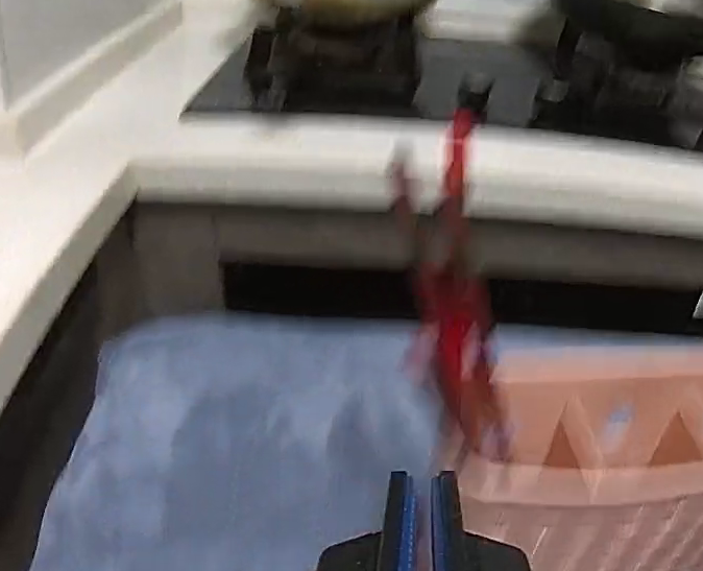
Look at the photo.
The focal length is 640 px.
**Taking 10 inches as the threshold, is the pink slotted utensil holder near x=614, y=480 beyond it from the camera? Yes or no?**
No

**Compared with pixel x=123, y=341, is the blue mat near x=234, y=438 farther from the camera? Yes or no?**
No

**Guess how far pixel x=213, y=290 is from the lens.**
28.2 inches

